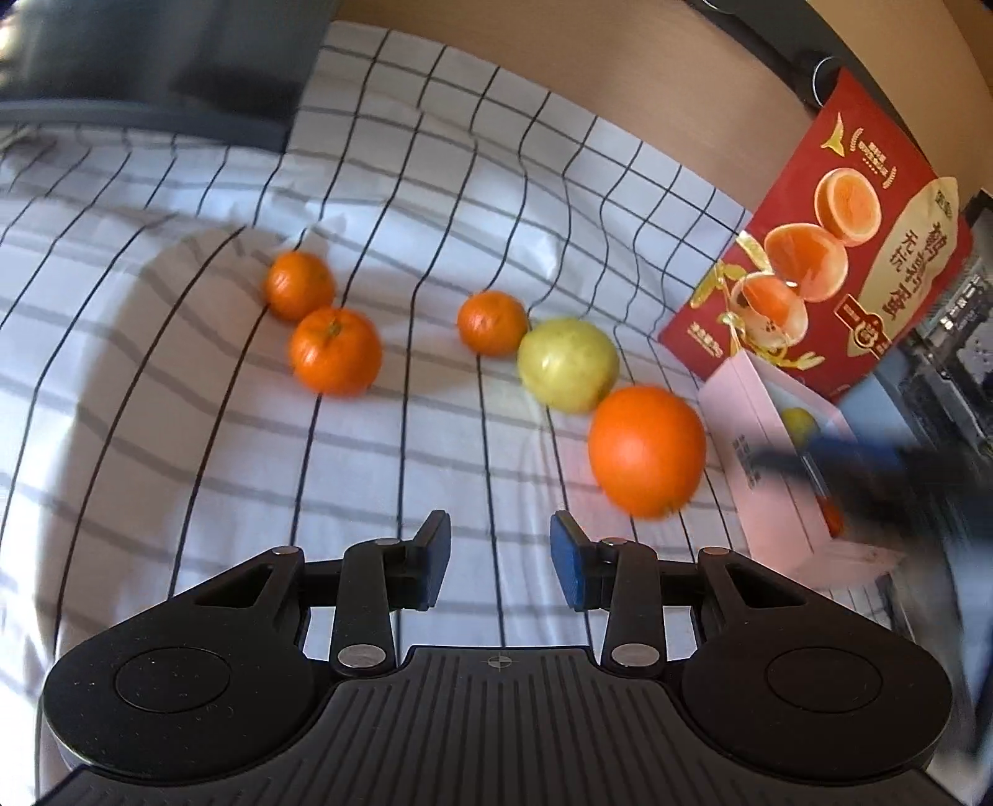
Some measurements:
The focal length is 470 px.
Prompt: Do you have the dark grid lines in sight?
Response: Yes.

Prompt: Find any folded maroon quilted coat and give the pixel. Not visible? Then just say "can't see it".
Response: can't see it

Prompt: At which pixel can you see the big smooth orange, and how far away, in metres? Not visible? Then just say "can't see it".
Response: (645, 448), 0.236 m

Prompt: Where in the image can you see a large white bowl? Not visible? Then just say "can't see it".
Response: can't see it

Prompt: Find a yellow-green apple-like fruit. Give the pixel, then the depth in metres. Not visible? Then just say "can't see it".
Response: (568, 361), 0.264 m

